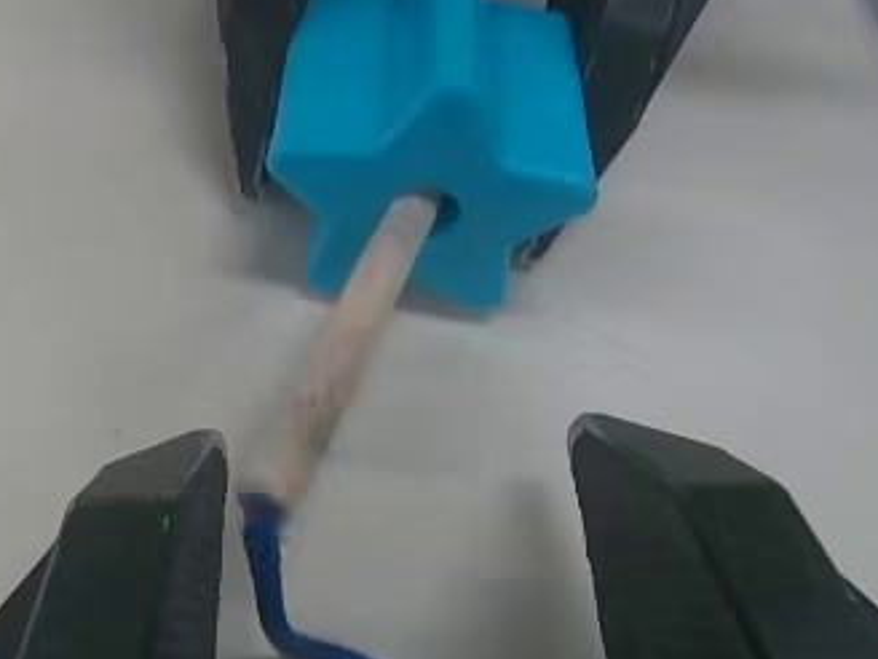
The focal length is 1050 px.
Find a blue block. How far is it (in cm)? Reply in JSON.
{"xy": [424, 84], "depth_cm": 10.4}
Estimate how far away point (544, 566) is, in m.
0.11
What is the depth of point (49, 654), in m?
0.06
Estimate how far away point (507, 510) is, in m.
0.11
